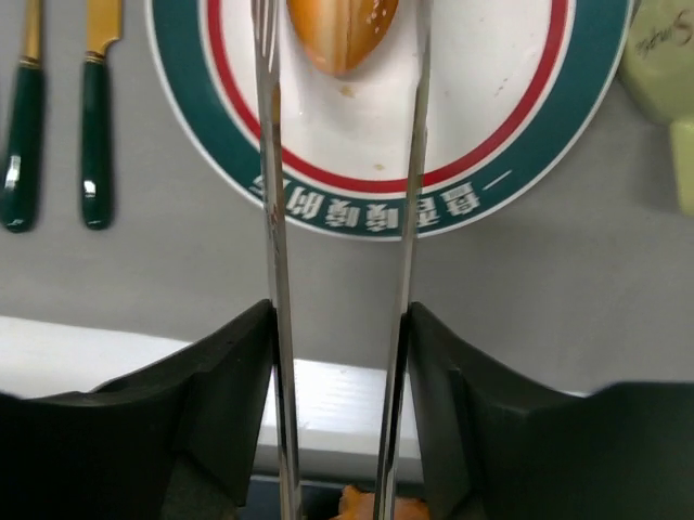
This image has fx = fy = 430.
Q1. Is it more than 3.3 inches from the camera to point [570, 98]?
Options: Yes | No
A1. Yes

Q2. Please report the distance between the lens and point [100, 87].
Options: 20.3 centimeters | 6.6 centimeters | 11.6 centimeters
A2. 20.3 centimeters

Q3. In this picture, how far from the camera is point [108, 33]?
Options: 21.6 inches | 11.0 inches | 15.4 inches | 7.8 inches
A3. 7.8 inches

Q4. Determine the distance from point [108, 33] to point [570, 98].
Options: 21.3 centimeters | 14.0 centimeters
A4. 21.3 centimeters

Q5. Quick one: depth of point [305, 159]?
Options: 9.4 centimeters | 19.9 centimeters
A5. 19.9 centimeters

